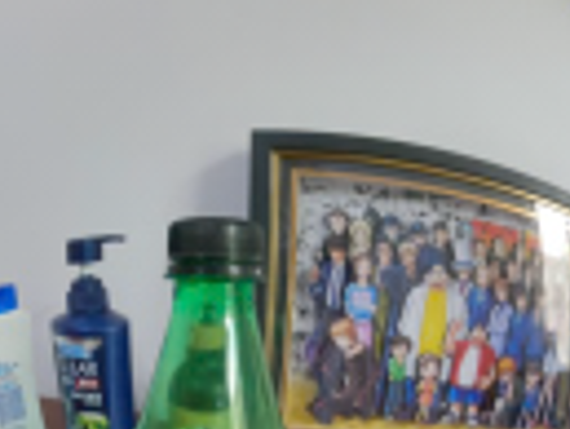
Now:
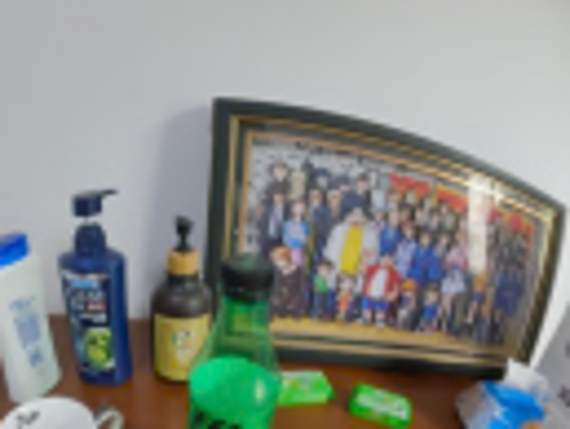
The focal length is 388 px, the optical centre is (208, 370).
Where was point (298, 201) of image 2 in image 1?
[362, 258]
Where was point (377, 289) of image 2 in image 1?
[468, 374]
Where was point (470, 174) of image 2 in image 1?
[556, 211]
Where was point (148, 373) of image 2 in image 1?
out of view
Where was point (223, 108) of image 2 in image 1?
[261, 141]
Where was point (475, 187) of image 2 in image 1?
[564, 229]
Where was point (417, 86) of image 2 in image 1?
[481, 113]
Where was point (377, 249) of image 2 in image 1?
[466, 320]
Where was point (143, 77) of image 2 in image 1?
[174, 121]
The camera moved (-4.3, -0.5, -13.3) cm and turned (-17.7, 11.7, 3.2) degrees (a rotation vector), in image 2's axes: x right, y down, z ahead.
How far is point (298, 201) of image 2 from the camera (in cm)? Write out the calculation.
In image 1: (362, 258)
Lens distortion: too large to triangulate
Depth by eye ≈ 45.9 cm
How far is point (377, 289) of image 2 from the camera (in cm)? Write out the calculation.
In image 1: (468, 374)
Lens distortion: too large to triangulate
Depth by eye ≈ 50.5 cm
